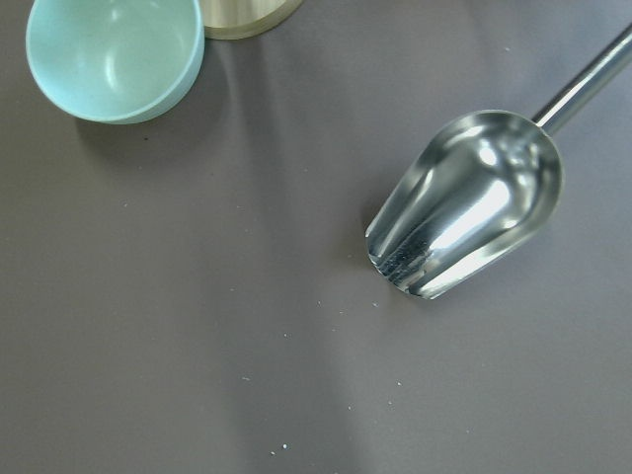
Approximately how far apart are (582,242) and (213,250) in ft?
0.94

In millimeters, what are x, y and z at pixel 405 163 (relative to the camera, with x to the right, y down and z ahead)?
(70, -57, 361)

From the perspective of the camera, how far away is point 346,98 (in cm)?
36.8

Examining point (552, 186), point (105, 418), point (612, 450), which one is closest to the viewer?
point (552, 186)

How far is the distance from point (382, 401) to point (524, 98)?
25.9cm

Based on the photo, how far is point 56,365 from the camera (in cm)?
38.2

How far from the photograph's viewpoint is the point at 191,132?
14.99 inches

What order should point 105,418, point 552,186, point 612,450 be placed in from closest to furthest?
point 552,186, point 612,450, point 105,418

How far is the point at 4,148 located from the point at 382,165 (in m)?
0.33

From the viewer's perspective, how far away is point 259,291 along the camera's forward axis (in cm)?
36.7

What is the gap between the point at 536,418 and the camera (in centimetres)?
34.0

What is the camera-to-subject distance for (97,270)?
38.3cm

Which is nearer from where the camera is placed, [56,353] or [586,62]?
[586,62]

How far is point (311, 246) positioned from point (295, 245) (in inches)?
0.50

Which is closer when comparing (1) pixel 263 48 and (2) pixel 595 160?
(2) pixel 595 160

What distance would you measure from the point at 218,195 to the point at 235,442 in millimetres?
199

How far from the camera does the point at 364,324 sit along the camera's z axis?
357 millimetres

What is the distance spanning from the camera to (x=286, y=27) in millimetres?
377

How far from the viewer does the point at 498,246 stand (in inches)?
12.83

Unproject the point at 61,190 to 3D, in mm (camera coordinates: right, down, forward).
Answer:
(-219, -39, 390)

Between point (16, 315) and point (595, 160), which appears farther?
point (16, 315)

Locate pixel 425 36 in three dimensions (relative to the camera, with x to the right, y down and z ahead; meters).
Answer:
(0.086, -0.159, 0.364)

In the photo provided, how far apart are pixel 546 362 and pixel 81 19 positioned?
0.45m
